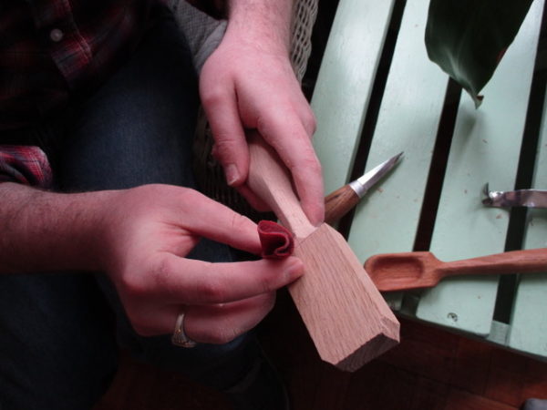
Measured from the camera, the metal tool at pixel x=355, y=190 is 479 mm away.
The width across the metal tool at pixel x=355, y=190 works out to 17 mm.
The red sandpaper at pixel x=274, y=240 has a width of 23 mm.
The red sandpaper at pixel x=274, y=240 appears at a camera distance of 330 mm.
